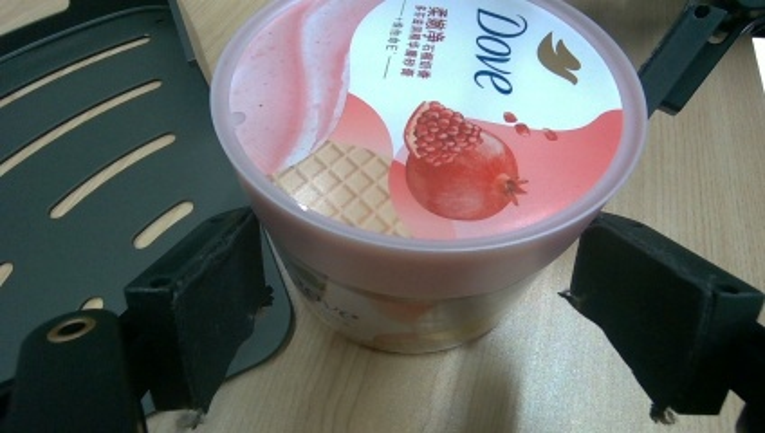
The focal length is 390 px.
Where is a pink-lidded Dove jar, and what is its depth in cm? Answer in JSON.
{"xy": [432, 121], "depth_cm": 7.3}
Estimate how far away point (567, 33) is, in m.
0.09
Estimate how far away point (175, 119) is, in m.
0.18
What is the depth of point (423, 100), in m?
0.08
